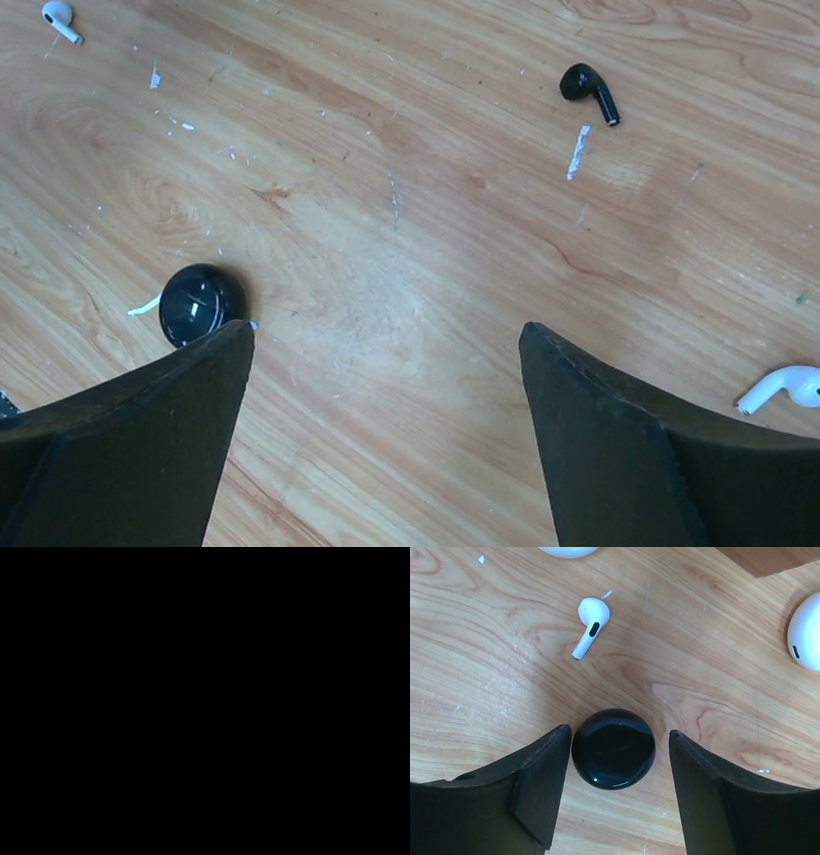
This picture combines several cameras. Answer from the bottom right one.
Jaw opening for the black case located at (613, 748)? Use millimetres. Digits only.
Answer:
48
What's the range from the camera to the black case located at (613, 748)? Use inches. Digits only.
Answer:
5.4
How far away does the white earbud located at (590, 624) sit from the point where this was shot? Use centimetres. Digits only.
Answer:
12.9
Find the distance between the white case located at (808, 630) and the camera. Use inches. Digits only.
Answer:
5.7
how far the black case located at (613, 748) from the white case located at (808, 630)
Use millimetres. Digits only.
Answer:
132
